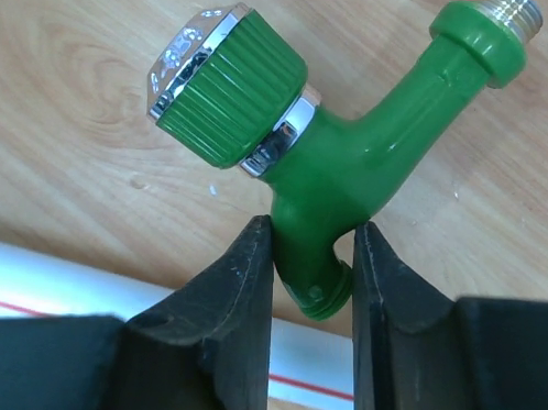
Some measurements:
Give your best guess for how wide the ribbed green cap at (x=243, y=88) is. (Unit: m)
Approximately 0.021 meters
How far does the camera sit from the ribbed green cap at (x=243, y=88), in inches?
Approximately 4.3 inches
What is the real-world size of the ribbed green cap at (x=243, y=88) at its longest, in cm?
Approximately 3.5 centimeters
